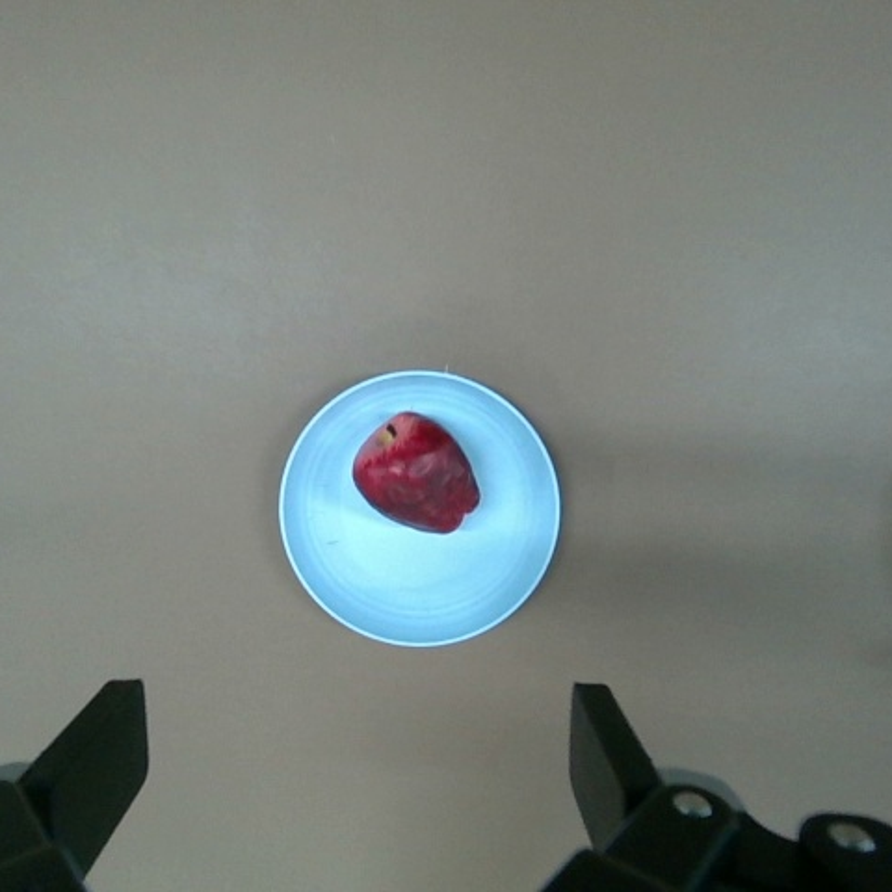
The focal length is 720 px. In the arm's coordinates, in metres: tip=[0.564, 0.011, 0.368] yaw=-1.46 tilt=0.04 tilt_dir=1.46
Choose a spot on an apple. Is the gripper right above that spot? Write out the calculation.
Apple: pixel (411, 472)
Where the gripper would land: (407, 511)
Gap right in the image ≈ 0.004 m
Gap up in the image ≈ 0.027 m
Image right, in the arm's axes = (cos(yaw), sin(yaw)) = (cos(-1.46), sin(-1.46)) = (0.111, -0.994)
Image up, in the arm's axes = (-sin(yaw), cos(yaw)) = (0.994, 0.111)
Move = gap right × image right + gap up × image up = 0.004 × (0.111, -0.994) + 0.027 × (0.994, 0.111) = (0.027, -0.001) m
Goal = tip + move = (0.564, 0.011) + (0.027, -0.001) = (0.591, 0.010) m
Distance to move = √(0.027² + (-0.001)²) = 0.027 m
Lined up (within 0.02 m)? 0.027 ≥ 0.02, so no
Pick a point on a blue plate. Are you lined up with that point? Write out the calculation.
Blue plate: pixel (407, 586)
Where the gripper would land: (407, 511)
Gap right in the image ≈ -0.002 m
Gap up in the image ≈ -0.067 m
Image right, in the arm's axes = (cos(yaw), sin(yaw)) = (cos(-1.46), sin(-1.46)) = (0.111, -0.994)
Image up, in the arm's axes = (-sin(yaw), cos(yaw)) = (0.994, 0.111)
Move = gap right × image right + gap up × image up = -0.002 × (0.111, -0.994) + (-0.067) × (0.994, 0.111) = (-0.067, -0.005) m
Goal = tip + move = (0.564, 0.011) + (-0.067, -0.005) = (0.497, 0.006) m
Distance to move = √((-0.067)² + (-0.005)²) = 0.067 m
Lined up (within 0.02 m)? 0.067 ≥ 0.02, so no
